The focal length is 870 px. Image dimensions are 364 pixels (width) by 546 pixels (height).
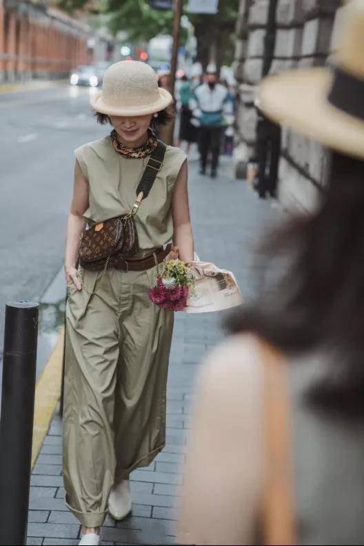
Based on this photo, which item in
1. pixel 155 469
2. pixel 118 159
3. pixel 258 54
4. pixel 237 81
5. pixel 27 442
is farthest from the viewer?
pixel 237 81

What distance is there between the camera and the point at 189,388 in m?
5.35

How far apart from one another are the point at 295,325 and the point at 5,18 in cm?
6408

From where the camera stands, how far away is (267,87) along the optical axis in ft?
4.14

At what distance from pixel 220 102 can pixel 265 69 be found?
1115 mm

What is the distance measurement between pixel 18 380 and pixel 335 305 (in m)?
1.96

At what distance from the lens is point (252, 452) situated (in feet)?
3.64

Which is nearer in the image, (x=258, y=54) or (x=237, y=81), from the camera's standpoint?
(x=258, y=54)

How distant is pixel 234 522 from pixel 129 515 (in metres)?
2.67

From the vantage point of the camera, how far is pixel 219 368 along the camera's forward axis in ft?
3.76

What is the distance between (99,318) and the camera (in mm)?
3330

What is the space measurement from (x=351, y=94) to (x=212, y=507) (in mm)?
557

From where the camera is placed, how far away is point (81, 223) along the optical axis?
11.7ft

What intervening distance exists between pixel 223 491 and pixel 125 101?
2414 millimetres

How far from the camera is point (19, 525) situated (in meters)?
2.65

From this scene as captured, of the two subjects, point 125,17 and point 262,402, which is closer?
point 262,402

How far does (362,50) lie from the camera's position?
1.04 meters

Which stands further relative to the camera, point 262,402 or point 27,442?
point 27,442

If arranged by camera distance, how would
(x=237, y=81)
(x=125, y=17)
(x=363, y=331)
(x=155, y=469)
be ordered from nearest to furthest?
(x=363, y=331) → (x=155, y=469) → (x=237, y=81) → (x=125, y=17)

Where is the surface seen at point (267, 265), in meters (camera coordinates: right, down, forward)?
(0.11, -0.01, 1.15)

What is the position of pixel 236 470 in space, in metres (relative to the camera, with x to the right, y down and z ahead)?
(0.07, 0.25, 1.12)

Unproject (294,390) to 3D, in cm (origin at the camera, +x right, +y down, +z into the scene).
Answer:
(14, 15, 109)

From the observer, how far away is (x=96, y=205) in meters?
3.33
